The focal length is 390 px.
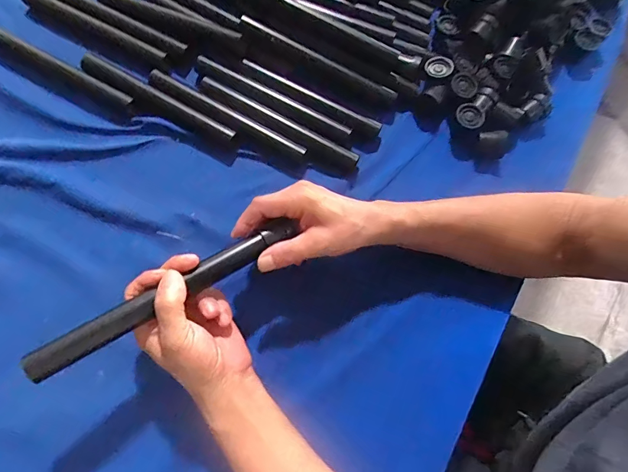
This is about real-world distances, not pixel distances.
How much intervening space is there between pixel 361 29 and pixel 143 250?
0.380 metres

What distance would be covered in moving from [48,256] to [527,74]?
2.008 feet

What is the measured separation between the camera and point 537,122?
1.694ft

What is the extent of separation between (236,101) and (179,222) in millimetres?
167

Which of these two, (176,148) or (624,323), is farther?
(624,323)

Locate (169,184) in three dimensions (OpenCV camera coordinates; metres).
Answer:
(-0.169, -0.060, 0.454)

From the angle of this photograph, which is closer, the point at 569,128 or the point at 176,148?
the point at 176,148

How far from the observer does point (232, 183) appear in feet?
1.539

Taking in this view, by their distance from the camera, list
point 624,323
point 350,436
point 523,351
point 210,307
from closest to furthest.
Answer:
point 210,307 → point 350,436 → point 523,351 → point 624,323

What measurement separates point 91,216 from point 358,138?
32.5 centimetres

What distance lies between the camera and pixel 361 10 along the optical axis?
50.9 centimetres

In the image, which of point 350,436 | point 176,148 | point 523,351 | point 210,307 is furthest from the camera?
point 523,351

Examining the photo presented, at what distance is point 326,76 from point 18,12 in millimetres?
420

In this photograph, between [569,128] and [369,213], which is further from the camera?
[569,128]

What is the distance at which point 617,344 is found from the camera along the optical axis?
1.180m

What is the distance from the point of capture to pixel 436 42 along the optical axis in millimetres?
526

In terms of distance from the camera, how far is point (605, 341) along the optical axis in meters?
1.192

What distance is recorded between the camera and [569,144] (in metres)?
0.532

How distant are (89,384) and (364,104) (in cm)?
44.3

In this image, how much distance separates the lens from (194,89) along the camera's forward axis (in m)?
0.486

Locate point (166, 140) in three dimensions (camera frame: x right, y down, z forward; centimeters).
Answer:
(-18.1, -11.7, 47.6)

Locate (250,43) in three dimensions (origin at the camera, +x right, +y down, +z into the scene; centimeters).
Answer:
(-8.1, -24.3, 49.1)

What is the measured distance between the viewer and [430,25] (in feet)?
1.768
